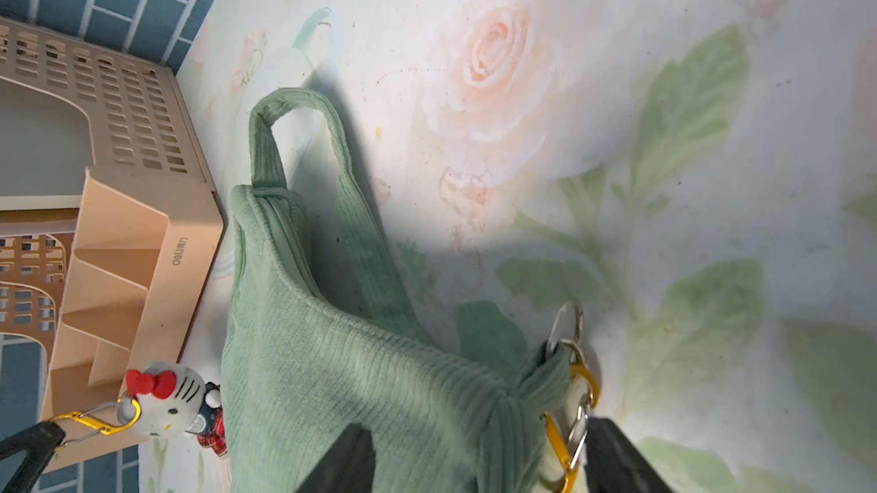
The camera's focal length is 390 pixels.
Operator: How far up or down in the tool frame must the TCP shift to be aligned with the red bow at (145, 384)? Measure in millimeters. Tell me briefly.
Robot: It's 137 millimetres down in the gripper's frame.
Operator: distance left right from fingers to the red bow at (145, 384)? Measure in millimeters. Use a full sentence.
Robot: With respect to the gripper tips, the lateral displacement of the red bow at (145, 384) is 235 millimetres left.
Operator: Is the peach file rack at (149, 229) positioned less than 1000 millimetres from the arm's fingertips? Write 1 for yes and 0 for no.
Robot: 1
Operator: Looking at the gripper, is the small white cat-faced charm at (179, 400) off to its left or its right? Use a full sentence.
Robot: The small white cat-faced charm at (179, 400) is positioned to the gripper's left.
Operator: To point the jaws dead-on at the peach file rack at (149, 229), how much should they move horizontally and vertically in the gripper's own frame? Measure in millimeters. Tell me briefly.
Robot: You'd move 315 millimetres left and 90 millimetres down.
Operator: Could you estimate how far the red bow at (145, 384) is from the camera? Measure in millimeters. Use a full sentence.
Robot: The camera depth at the red bow at (145, 384) is 277 millimetres.
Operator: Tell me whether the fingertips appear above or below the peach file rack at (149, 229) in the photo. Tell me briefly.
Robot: The fingertips appear below the peach file rack at (149, 229) in the photo.
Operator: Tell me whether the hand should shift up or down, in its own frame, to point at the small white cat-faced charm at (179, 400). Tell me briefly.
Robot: It's down in the gripper's frame.
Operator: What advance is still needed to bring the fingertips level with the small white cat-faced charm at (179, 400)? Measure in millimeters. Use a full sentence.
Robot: In the gripper's forward direction, the gap from the tips to the small white cat-faced charm at (179, 400) measures 137 millimetres.
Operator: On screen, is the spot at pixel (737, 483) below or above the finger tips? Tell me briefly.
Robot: In the image, the spot at pixel (737, 483) is below the finger tips.
